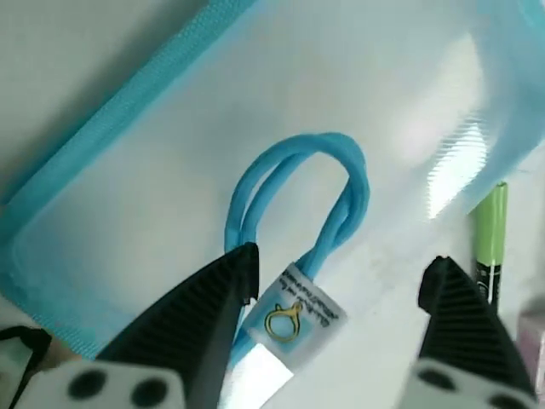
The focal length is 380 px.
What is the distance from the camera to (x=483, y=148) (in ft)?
0.64

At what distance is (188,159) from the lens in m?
0.17

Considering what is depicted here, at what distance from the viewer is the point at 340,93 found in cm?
17.5

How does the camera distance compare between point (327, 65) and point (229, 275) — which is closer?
point (229, 275)

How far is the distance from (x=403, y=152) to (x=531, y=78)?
0.07 meters

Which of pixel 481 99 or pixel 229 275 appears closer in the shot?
pixel 229 275

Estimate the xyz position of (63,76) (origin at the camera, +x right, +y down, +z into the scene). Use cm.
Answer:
(-8.7, -5.1, 15.3)

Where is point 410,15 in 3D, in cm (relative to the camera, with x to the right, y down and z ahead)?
(5.8, -8.5, 17.3)

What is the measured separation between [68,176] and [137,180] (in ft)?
0.09

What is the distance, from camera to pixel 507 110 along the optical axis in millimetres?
193

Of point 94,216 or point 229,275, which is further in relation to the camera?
point 94,216

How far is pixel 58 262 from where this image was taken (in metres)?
0.17

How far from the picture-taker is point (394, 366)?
214mm

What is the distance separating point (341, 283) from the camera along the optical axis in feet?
0.65

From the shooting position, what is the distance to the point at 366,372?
211 millimetres

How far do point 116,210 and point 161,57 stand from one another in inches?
2.69

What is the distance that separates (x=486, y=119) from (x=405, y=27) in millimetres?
62
